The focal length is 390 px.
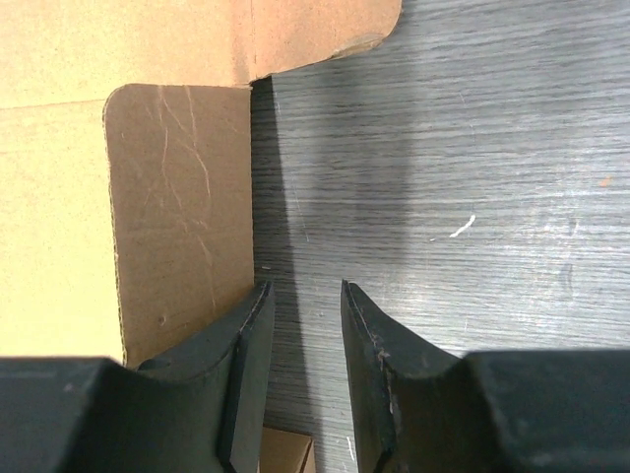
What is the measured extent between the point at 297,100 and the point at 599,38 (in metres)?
0.099

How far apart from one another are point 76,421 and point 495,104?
0.142 metres

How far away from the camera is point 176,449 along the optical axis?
5.3 centimetres

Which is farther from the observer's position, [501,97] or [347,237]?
[347,237]

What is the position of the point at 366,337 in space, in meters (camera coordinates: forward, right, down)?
(0.089, 0.013, 0.022)

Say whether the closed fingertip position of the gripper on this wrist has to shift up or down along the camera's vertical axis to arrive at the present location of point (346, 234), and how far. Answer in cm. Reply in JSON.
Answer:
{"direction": "up", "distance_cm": 2.1}

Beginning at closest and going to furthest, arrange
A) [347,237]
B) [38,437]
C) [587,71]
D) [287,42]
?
[38,437] → [587,71] → [287,42] → [347,237]

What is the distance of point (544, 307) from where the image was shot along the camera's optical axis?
5.90 inches

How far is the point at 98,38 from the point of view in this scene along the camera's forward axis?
0.167 m

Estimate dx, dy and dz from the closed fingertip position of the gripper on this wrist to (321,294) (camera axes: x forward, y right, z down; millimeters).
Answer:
(29, 8, 7)

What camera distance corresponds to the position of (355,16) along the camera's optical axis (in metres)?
0.133

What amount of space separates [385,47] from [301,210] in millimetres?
70

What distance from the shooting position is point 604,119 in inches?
4.83

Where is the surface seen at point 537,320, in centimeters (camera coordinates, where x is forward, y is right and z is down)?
(15.2, 9.1, 3.2)

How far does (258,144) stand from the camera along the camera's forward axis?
0.161 metres

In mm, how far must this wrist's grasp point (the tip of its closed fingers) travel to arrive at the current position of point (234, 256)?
29

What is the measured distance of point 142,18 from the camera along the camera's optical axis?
15.8 centimetres

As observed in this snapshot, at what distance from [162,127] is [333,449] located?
0.612 ft

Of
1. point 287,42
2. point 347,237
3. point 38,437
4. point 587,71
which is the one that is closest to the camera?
point 38,437

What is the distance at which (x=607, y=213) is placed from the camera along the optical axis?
0.132 meters

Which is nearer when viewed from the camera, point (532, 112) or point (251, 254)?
point (532, 112)

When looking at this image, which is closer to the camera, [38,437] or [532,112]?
[38,437]

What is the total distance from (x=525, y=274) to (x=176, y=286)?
128mm

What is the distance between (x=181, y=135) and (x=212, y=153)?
0.014m

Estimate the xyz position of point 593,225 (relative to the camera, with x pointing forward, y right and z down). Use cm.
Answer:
(13.4, 10.0, -0.6)

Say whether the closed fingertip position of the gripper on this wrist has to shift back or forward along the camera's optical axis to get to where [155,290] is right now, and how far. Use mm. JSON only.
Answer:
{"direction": "back", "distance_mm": 30}

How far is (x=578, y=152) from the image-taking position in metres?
0.128
